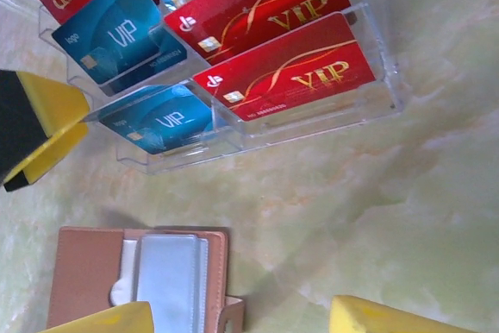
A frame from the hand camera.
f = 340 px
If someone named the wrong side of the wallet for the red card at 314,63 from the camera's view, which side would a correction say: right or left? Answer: Right
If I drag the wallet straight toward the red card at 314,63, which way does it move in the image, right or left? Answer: Right
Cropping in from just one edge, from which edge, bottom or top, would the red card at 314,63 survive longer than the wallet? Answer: Bottom
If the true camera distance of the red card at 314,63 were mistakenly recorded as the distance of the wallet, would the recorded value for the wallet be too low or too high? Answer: Too low
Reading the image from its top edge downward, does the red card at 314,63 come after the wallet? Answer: No
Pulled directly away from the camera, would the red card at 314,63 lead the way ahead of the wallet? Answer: No
